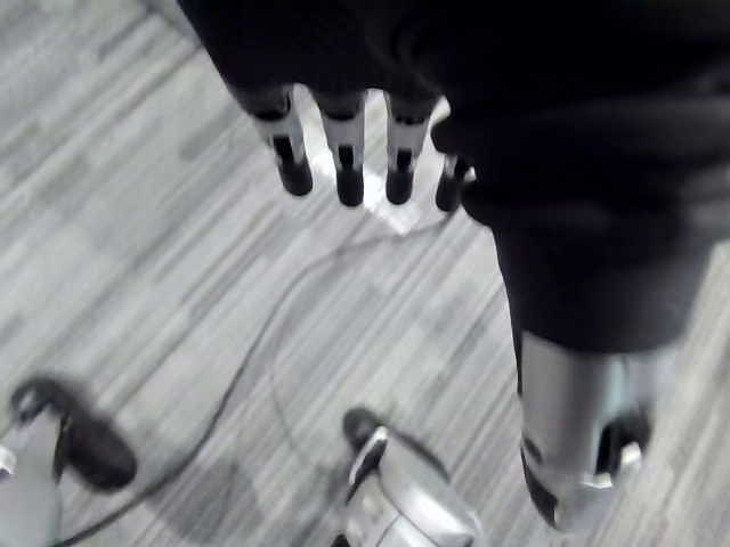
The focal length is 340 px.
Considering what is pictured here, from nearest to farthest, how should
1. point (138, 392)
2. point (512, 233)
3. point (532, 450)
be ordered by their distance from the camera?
point (512, 233), point (532, 450), point (138, 392)

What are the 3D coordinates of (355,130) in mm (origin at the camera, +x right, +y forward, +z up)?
(-7, 126, 57)

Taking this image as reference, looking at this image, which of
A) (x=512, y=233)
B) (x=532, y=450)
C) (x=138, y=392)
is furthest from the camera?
(x=138, y=392)

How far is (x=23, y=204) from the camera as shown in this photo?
56.2 centimetres

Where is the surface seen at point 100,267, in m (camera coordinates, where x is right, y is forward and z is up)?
(-0.448, 0.559, 0.027)

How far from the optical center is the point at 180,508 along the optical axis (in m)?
0.52

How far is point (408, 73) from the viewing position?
0.207 feet

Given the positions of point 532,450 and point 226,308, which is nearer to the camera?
point 532,450

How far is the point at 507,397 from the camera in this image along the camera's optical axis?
0.61 meters

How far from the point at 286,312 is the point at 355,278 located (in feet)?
0.43

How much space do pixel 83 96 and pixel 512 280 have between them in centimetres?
83.8

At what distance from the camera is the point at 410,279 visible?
622 millimetres

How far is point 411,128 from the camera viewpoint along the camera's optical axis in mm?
136

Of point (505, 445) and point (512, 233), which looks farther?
point (505, 445)

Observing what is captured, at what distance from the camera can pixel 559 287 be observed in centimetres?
7.0

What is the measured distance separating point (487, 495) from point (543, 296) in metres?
0.64

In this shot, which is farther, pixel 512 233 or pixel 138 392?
pixel 138 392

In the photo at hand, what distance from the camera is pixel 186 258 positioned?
57.8cm

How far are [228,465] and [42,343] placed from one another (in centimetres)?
34.7

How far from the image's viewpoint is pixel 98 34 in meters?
0.63

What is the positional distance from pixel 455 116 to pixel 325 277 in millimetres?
552

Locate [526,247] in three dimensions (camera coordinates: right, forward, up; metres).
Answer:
(0.029, 0.066, 0.007)

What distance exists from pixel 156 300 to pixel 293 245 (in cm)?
23.7
